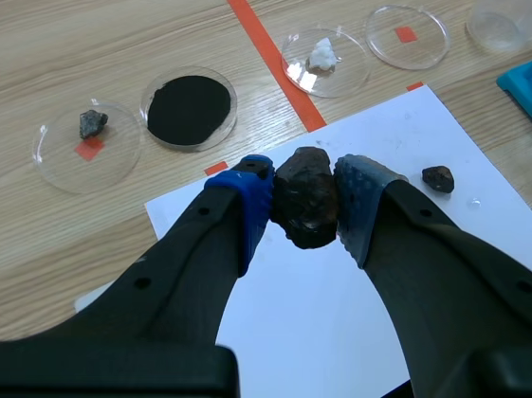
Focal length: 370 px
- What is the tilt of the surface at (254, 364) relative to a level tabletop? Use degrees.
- approximately 2°
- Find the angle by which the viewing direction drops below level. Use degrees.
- approximately 68°
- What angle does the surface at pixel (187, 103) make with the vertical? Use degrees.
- approximately 88°
